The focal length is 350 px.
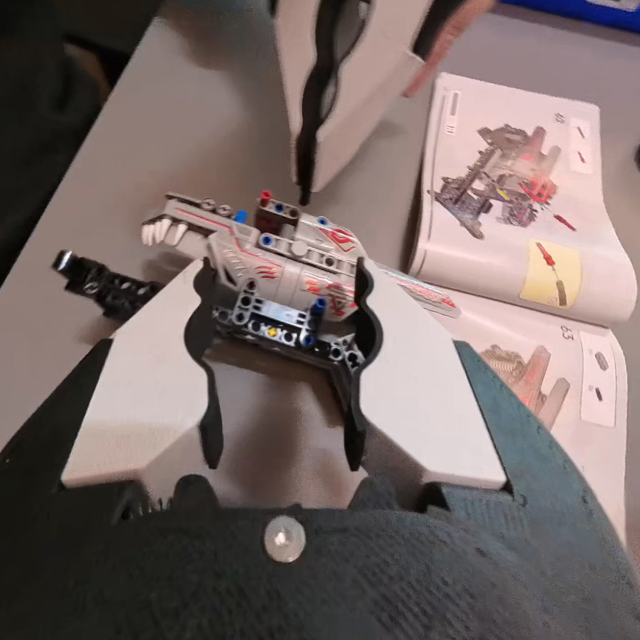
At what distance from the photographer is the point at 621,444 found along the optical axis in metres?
0.218

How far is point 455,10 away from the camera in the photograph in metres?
0.109

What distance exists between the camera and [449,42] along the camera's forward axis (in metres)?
0.135

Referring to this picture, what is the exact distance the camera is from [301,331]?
0.166m

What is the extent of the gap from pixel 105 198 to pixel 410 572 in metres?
0.271

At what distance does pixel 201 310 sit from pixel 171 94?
0.256 m

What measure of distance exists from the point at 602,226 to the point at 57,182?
1.264 feet

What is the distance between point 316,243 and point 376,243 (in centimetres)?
8.1

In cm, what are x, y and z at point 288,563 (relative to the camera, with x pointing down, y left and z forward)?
(3.2, 0.5, 5.0)

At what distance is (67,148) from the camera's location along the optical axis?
0.236m

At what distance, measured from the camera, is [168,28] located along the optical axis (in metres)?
0.280

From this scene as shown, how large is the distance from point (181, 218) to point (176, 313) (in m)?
0.087

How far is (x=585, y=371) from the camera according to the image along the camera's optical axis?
0.728 ft

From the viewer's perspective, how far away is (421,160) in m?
0.266

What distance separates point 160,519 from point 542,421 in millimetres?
222

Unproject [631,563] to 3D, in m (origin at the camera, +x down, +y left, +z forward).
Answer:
(0.118, -0.152, 0.206)

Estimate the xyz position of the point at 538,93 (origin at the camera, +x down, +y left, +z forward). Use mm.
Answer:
(-190, -177, 296)

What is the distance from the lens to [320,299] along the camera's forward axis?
0.549 feet
